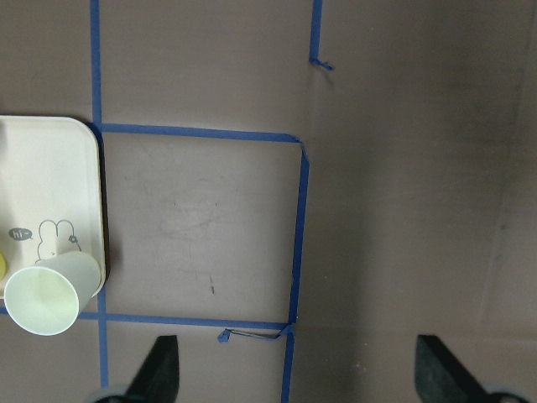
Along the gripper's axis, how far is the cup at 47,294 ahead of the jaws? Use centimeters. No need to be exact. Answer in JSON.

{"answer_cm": 28}

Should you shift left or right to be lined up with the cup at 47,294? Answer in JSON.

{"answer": "left"}

